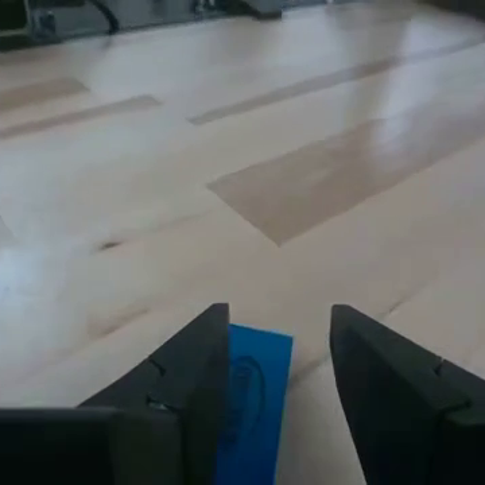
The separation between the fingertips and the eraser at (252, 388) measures 1.8 cm.
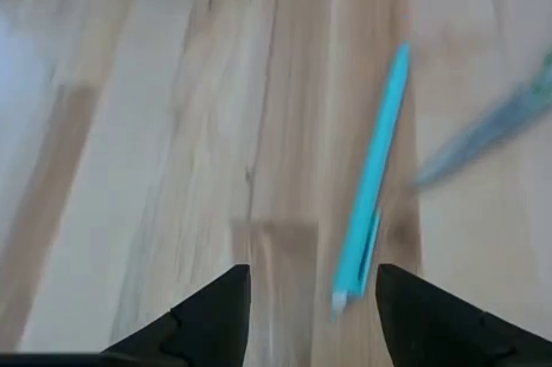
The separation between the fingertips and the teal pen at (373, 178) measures 8.2 cm.
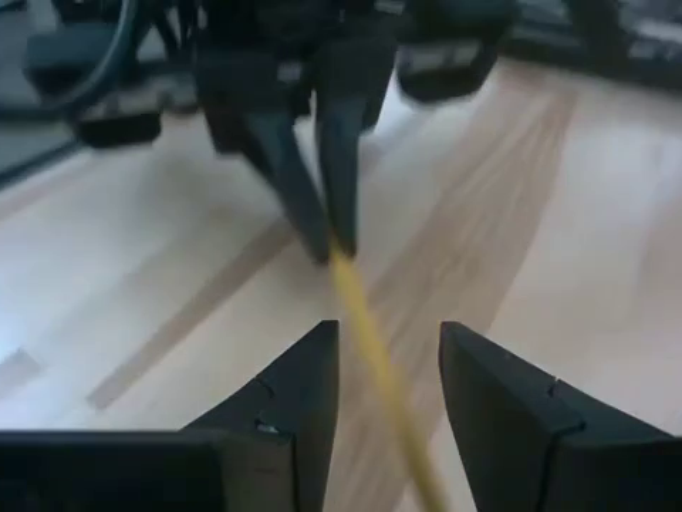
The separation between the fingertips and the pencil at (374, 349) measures 5.4 cm.
